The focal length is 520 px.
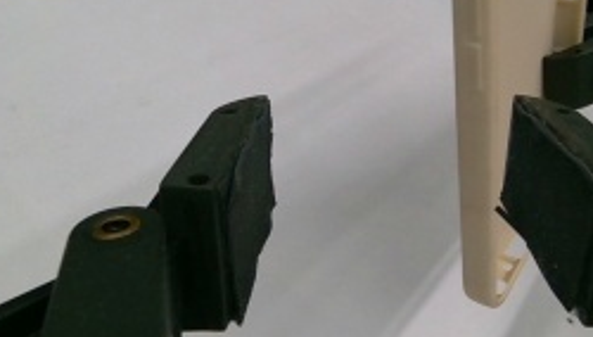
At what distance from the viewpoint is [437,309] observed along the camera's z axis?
24.3 cm

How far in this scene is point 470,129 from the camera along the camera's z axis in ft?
0.450

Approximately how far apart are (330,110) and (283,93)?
3.2 cm

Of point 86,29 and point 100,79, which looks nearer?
point 100,79

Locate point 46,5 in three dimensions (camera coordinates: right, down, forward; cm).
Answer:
(-16.0, -10.5, 34.5)

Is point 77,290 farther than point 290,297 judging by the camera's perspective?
No

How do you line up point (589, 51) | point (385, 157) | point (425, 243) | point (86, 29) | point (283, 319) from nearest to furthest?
point (589, 51)
point (283, 319)
point (425, 243)
point (385, 157)
point (86, 29)

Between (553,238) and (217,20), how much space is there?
0.325 metres

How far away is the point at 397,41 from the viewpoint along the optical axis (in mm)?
392

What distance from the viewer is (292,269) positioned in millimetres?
246

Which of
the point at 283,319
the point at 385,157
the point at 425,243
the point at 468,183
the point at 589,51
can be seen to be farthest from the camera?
the point at 385,157

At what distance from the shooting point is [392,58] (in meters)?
0.375

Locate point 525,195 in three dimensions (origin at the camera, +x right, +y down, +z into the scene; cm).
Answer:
(4.1, 0.5, 8.9)

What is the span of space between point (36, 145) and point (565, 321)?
0.278 m

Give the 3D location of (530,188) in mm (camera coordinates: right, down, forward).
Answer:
(41, 4, 88)

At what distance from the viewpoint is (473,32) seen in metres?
0.122

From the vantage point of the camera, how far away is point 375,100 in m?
0.339

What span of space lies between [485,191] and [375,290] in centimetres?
11.3

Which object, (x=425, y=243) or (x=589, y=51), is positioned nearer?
(x=589, y=51)

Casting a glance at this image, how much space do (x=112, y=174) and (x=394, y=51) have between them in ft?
0.724

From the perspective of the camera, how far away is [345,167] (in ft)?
0.966

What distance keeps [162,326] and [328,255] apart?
0.652 feet

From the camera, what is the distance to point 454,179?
30.3 cm
